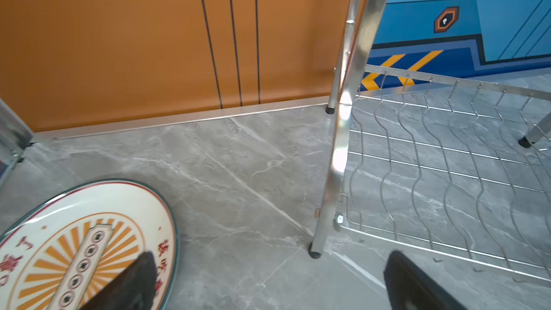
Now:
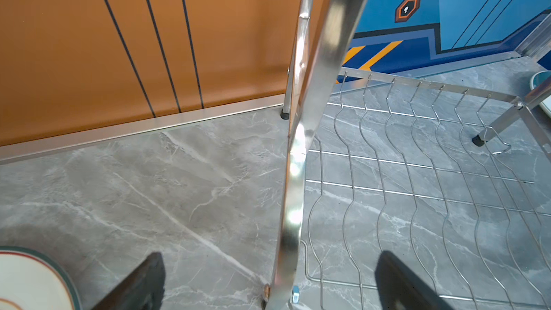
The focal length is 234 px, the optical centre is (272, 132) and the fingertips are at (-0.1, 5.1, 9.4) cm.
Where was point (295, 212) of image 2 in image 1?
[340, 150]
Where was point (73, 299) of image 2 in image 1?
[172, 219]
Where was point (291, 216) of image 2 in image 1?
[336, 154]
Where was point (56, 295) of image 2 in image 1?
[160, 216]
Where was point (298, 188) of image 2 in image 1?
[344, 134]
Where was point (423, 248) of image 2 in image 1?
[461, 228]
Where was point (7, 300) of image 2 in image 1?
[126, 216]
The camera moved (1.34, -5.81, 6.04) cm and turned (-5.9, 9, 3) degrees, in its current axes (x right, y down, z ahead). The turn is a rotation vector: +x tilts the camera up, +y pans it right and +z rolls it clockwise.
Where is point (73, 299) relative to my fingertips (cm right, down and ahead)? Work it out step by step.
In image 1: (172, 219)
Lens distortion: small
Corrected for the turn = (172, 219) rotated by (5.9, -9, -3) degrees = (134, 205)
Disparity in y = 205 − 299 = -94 px
Pixels from centre = 205 − 132 = 73 px
Depth = (focal length × move down − pixels from centre × move ahead) ÷ disparity = (234 × (-5.81) − 73 × 6.04) ÷ (-94) = (-1359.54 − 440.92) ÷ (-94) = -1800.46 ÷ (-94) = 19.2 cm
Right of the camera ≈ -16.4 cm
Down from the camera ≈ 12.9 cm
Offset = (right, down, depth) − fingertips = (-16.4, 12.9, 19.2) − (-0.1, 5.1, 9.4) = (-16.3, 7.8, 9.8) cm
Is that point where the fingertips would close? no
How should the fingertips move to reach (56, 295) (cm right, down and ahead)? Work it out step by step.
In image 1: (160, 216)
Lens distortion: small
Corrected for the turn = (160, 216) rotated by (5.9, -9, -3) degrees = (120, 203)
Disparity in y = 203 − 295 = -92 px
Pixels from centre = 203 − 132 = 71 px
Depth = (focal length × move down − pixels from centre × move ahead) ÷ disparity = (234 × (-5.81) − 71 × 6.04) ÷ (-92) = (-1359.54 − 428.84) ÷ (-92) = -1788.38 ÷ (-92) = 19.4 cm
Right of the camera ≈ -17.9 cm
Down from the camera ≈ 12.7 cm
Offset = (right, down, depth) − fingertips = (-17.9, 12.7, 19.4) − (-0.1, 5.1, 9.4) = (-17.8, 7.6, 10.0) cm
Is that point where the fingertips would close? no
